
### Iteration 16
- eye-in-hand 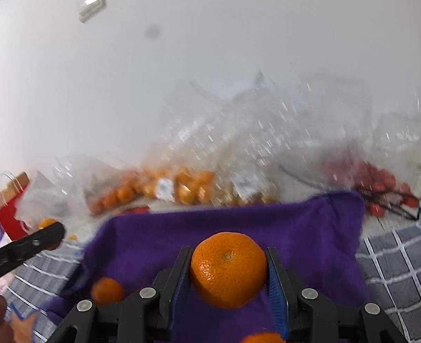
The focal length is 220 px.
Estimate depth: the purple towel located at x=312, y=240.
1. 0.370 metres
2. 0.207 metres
2
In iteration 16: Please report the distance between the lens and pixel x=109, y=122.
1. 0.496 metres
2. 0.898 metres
1
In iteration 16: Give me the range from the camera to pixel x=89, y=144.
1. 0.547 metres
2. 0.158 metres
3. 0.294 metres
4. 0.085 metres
1

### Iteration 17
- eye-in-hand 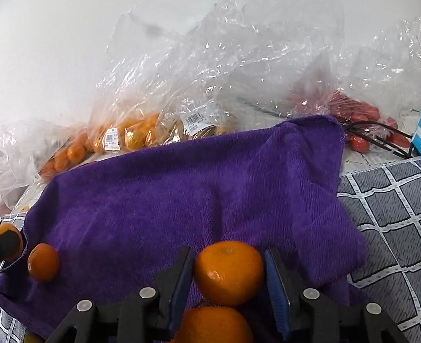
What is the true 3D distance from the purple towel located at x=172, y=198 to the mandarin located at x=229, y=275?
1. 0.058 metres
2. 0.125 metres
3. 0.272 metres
2
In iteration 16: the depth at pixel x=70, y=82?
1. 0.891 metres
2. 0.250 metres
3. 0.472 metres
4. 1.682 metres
3
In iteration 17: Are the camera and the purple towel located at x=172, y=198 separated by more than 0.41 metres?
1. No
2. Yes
1

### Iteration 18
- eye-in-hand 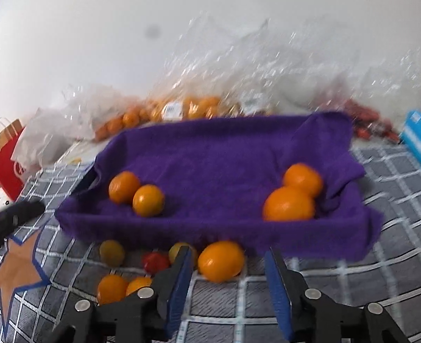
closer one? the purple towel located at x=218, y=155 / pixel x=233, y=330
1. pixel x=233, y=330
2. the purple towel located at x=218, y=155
1
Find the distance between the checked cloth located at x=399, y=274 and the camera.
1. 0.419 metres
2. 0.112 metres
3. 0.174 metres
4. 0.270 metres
2

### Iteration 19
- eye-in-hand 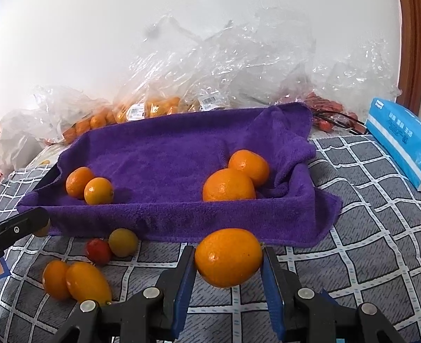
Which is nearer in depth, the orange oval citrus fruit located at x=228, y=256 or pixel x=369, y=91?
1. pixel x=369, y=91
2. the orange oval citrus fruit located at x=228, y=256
2

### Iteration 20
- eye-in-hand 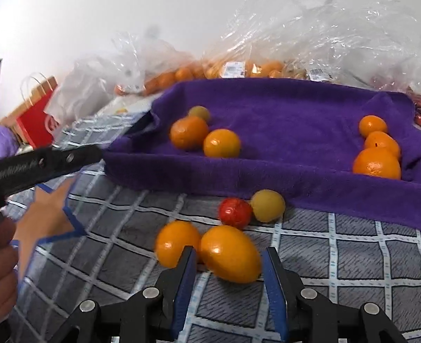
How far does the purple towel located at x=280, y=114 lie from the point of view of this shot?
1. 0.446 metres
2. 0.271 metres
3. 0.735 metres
2
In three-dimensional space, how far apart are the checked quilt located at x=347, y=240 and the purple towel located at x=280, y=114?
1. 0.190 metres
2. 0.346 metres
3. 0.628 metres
1
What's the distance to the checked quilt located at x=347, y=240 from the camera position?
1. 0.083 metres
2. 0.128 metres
2
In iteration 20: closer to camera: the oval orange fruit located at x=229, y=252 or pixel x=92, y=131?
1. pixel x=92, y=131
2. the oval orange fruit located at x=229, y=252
2

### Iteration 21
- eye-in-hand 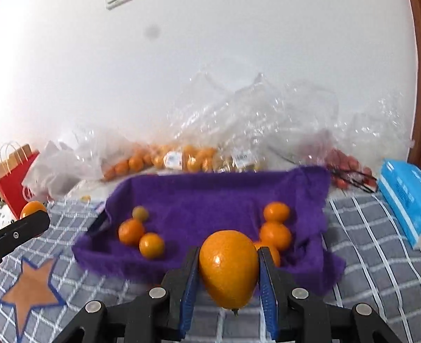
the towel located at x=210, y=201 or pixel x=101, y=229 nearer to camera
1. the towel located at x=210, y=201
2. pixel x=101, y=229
2
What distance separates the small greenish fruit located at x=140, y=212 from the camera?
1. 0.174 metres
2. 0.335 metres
2
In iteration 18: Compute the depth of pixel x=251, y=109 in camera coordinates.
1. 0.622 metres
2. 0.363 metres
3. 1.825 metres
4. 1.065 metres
2
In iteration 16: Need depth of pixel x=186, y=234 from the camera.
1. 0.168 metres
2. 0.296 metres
2
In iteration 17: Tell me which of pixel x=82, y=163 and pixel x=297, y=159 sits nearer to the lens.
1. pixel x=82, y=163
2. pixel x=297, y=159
2
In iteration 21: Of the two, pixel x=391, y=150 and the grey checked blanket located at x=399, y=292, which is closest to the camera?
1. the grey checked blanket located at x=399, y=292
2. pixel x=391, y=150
1
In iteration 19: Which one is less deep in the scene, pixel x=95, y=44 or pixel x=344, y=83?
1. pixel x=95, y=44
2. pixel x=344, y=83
2
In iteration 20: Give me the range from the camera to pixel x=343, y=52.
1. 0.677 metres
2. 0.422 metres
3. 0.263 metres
3
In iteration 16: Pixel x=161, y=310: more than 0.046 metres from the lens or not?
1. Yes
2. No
1
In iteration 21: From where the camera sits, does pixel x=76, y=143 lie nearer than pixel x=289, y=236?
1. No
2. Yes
1
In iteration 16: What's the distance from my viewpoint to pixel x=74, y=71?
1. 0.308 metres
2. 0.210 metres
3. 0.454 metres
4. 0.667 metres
3
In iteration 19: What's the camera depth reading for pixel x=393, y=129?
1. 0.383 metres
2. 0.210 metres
2
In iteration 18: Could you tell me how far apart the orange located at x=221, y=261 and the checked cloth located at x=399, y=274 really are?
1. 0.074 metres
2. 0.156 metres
2
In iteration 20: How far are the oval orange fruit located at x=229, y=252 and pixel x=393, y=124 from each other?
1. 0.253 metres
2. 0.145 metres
1
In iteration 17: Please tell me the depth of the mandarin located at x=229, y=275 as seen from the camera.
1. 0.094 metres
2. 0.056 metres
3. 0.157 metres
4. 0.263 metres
1
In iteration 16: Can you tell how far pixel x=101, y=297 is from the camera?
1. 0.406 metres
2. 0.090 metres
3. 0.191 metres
3
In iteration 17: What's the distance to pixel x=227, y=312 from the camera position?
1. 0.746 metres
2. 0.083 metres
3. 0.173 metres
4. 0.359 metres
2
